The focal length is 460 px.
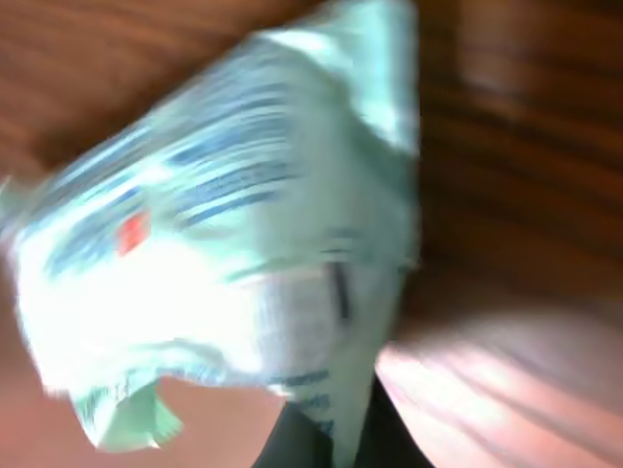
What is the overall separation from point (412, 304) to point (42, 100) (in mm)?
116

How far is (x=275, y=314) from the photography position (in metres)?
0.073

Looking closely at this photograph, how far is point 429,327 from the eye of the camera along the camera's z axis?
102 mm

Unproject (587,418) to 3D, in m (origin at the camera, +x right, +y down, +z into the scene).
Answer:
(0.059, 0.039, 0.094)

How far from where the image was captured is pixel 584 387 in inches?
3.60

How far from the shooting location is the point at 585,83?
0.067m

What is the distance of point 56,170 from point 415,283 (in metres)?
0.112

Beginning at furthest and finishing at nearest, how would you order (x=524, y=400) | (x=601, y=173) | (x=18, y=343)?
1. (x=18, y=343)
2. (x=524, y=400)
3. (x=601, y=173)

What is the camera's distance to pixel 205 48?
0.317 ft

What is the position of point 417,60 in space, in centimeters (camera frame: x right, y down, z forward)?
(1.8, -3.0, 7.7)

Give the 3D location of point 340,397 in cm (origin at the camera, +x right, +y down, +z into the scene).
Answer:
(0.5, 2.6, 7.4)

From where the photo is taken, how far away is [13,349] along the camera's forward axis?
0.220 m

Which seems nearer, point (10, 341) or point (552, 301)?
point (552, 301)

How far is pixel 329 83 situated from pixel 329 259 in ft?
0.100

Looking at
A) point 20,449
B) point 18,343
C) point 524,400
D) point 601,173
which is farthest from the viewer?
point 20,449

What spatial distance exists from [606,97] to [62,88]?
0.127 meters

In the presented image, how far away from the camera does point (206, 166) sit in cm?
8.2

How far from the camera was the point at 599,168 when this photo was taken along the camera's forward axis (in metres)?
0.072

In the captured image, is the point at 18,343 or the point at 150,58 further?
the point at 18,343

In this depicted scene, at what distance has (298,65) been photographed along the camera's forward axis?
0.078m

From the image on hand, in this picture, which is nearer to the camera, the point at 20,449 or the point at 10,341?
the point at 10,341

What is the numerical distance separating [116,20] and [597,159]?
10.3cm

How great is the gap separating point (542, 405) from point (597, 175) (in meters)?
0.054
